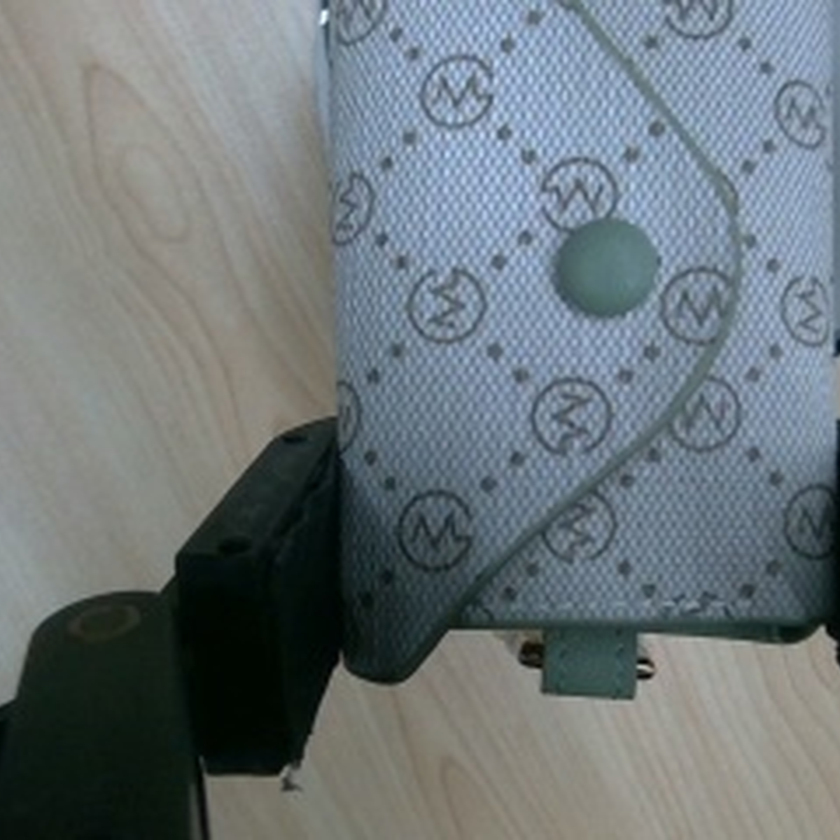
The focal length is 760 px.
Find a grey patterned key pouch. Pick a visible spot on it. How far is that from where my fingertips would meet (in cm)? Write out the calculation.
Where the fingertips would meet: pixel (577, 463), depth ≈ 11.2 cm
Grey patterned key pouch: pixel (582, 145), depth ≈ 7.6 cm
Forward = object depth − fingertip depth = 7.6 − 11.2 = -3.6 cm
Right of the fingertips ≈ -0.2 cm
Down from the fingertips ≈ -3.4 cm
Total distance = √(forward² + right² + down²) = √((-3.6)² + (-0.2)² + (-3.4)²) = 5.0 cm
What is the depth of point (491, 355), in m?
0.076
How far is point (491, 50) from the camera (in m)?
0.077
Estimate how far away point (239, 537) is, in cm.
6.6
